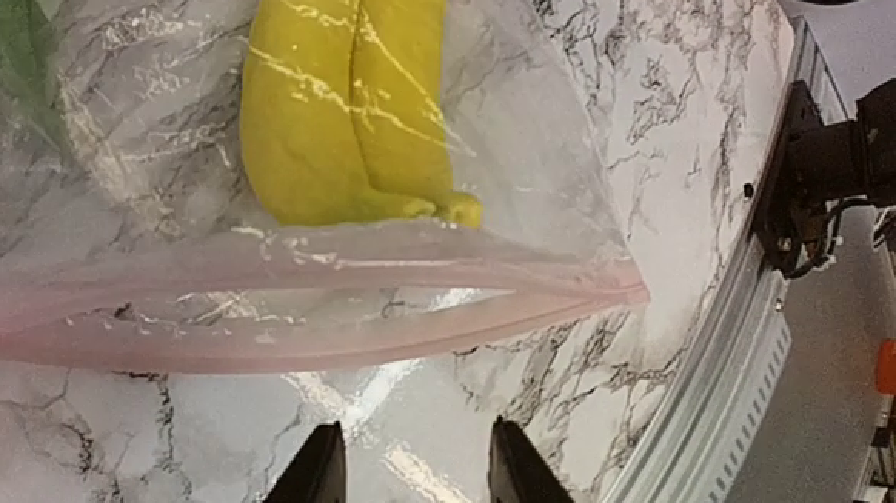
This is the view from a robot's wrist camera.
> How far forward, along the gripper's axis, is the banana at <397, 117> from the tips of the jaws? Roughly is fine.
0.09 metres.
